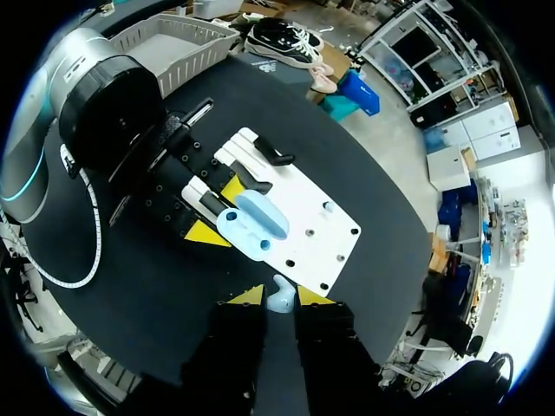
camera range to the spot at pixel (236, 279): 0.265 metres
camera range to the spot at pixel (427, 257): 0.468 metres
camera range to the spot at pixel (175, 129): 0.109 metres
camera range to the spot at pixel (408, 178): 1.685 metres
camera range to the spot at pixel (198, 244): 0.251 metres
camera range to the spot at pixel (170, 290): 0.227 metres
